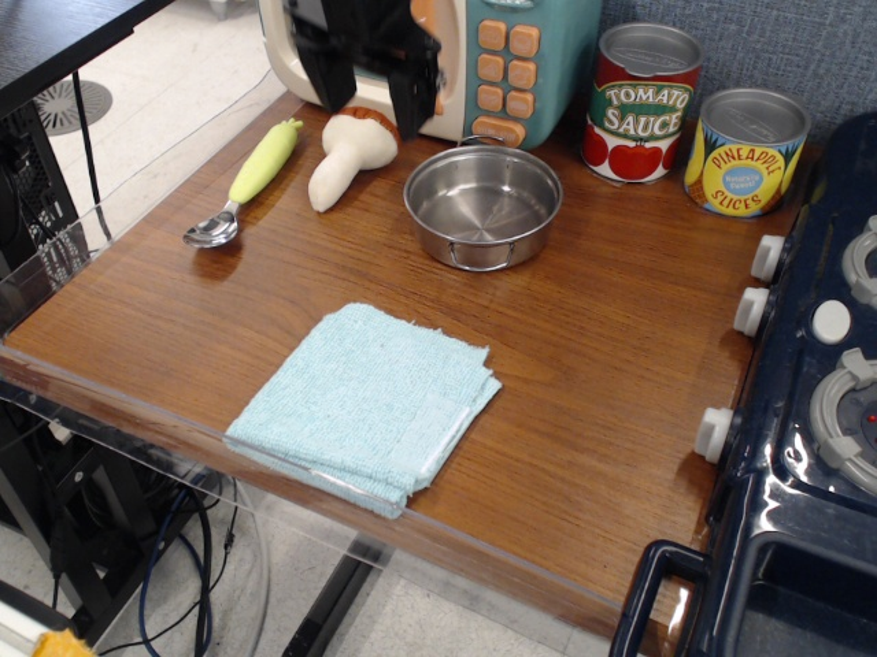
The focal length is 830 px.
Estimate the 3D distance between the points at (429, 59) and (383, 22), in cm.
3.7
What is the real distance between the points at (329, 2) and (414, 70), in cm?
5.6
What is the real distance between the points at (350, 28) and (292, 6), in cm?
5.1
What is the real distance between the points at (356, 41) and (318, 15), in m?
0.03
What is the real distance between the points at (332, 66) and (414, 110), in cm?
7.0
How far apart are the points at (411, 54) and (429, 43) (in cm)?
1.2
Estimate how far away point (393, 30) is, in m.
0.45
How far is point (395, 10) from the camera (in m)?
0.45
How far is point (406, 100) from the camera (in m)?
0.46
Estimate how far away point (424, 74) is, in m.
0.45
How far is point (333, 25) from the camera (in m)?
0.45
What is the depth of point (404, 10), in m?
0.46
